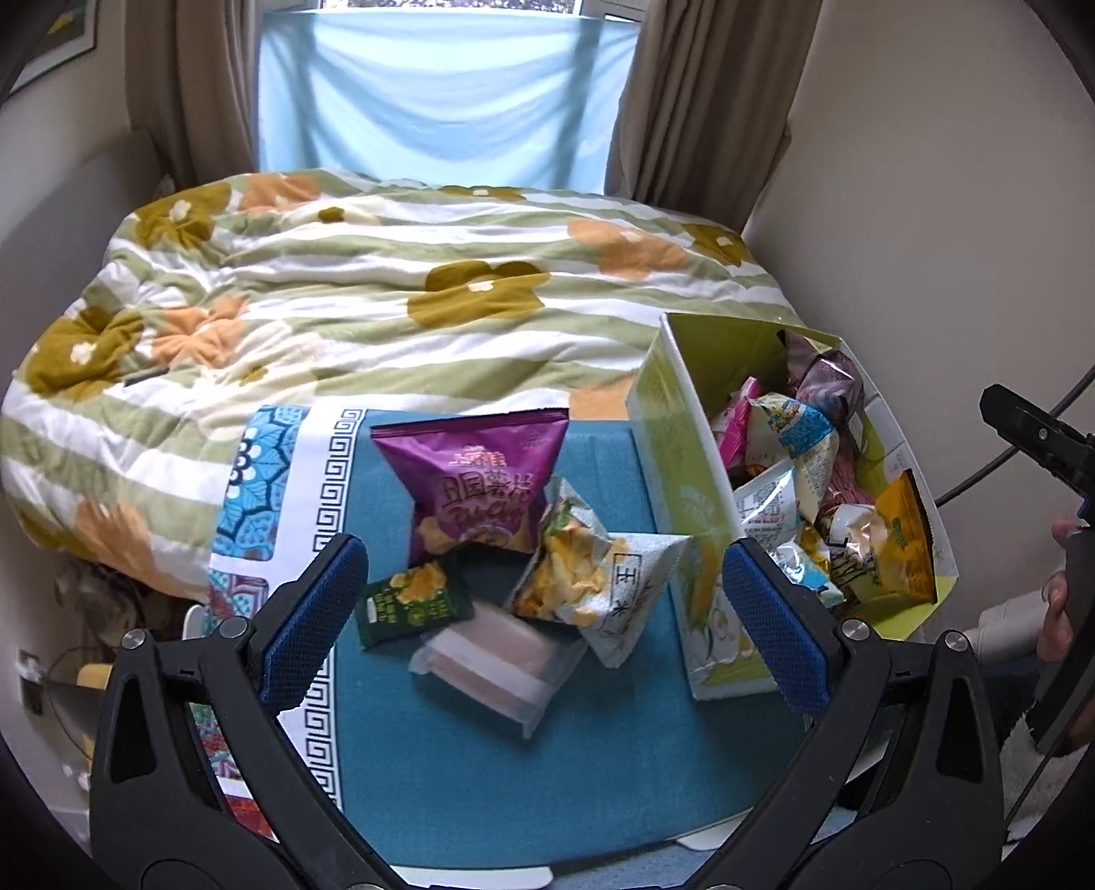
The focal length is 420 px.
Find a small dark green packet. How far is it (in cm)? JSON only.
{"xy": [416, 600], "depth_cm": 28.2}
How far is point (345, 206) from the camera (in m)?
0.890
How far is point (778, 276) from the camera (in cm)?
115.8
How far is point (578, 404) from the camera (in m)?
0.670
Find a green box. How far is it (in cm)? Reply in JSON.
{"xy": [701, 359], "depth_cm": 38.5}
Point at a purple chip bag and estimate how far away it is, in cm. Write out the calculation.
Position in the image: (477, 474)
Endpoints: (468, 415), (483, 542)
Size in pixels = √((483 − 468)² + (542 − 415)²) = 128 px
True size ≈ 9.2 cm
Depth = focal length × true size ÷ size in pixels = 420 × 9.2 ÷ 128 = 30.2 cm
